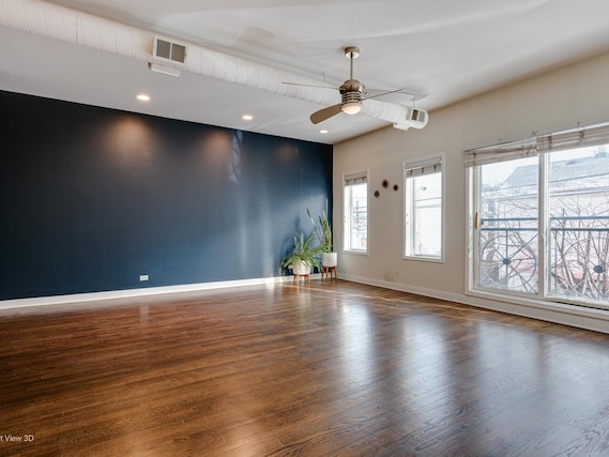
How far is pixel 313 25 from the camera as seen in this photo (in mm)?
3299

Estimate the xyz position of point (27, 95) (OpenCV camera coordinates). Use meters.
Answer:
(-3.94, -1.89, 5.02)

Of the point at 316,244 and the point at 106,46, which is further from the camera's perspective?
the point at 316,244

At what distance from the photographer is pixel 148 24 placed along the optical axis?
332 cm

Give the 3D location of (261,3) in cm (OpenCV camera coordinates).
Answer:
(-36, -190, 299)

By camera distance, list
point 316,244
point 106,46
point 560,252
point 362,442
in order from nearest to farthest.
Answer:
point 362,442 → point 106,46 → point 560,252 → point 316,244

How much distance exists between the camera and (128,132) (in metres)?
5.78

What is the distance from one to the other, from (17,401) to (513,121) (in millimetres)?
5786

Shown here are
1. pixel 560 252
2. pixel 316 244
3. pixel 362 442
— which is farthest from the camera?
pixel 316 244

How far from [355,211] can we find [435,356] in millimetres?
4728

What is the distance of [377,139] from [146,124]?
13.6ft

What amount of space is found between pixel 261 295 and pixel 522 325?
3687 mm

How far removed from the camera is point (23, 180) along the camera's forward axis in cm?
506

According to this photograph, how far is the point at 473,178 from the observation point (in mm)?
5234

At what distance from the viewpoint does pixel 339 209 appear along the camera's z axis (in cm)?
786

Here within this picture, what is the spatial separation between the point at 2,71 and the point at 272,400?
4963mm

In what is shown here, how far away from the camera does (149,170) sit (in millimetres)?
5972

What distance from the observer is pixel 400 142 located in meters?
6.32

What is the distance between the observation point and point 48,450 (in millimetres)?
1805

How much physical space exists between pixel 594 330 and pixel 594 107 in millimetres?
2449

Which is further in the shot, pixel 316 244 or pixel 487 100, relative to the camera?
pixel 316 244

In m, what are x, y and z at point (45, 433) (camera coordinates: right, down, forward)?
(-1.43, 1.13, 1.95)

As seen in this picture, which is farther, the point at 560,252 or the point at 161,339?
the point at 560,252
